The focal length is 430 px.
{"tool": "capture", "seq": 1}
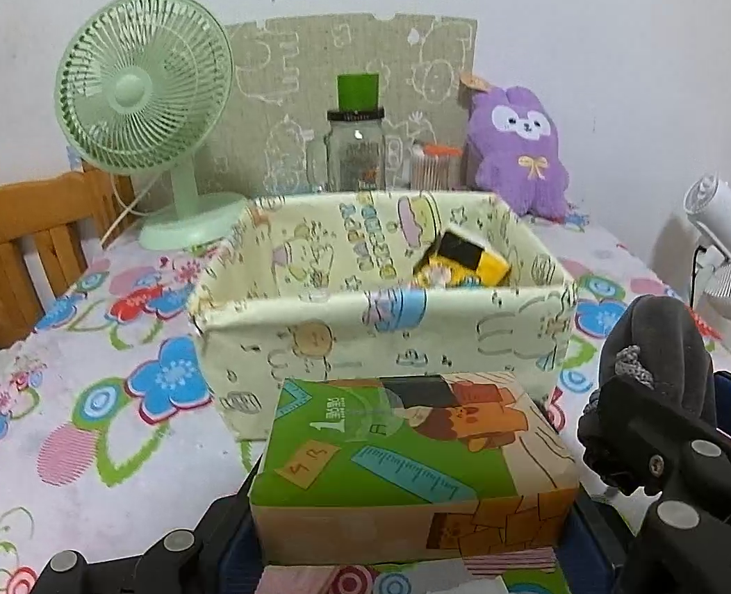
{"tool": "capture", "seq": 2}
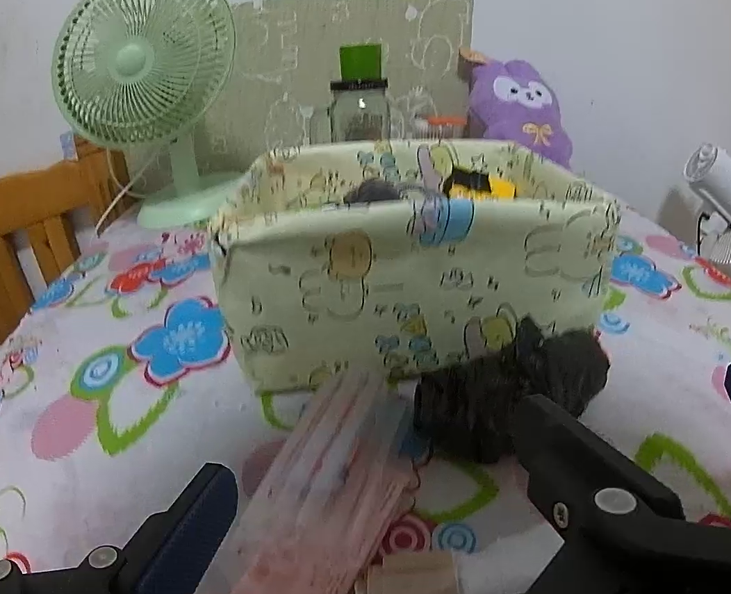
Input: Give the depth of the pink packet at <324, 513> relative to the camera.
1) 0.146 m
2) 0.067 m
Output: 1) 0.146 m
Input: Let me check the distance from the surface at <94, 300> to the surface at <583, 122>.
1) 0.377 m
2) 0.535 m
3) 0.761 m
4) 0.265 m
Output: 3) 0.761 m
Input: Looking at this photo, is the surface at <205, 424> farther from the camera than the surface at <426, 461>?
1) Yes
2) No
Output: 1) Yes
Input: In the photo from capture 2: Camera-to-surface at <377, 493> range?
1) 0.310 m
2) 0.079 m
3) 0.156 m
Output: 3) 0.156 m
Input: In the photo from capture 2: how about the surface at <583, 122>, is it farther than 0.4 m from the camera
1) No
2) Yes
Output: 2) Yes
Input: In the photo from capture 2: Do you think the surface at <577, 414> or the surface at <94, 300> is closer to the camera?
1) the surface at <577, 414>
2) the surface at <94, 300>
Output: 1) the surface at <577, 414>
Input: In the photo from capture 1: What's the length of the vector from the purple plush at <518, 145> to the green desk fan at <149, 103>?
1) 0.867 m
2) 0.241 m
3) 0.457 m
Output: 3) 0.457 m
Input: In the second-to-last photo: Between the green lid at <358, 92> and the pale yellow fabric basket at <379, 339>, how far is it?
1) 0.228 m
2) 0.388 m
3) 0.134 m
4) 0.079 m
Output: 2) 0.388 m
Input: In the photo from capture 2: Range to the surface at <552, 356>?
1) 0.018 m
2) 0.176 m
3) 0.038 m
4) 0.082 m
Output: 2) 0.176 m
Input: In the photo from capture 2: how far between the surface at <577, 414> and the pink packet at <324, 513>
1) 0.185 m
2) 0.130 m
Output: 2) 0.130 m
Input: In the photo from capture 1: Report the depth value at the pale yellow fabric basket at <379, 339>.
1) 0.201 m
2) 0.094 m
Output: 1) 0.201 m
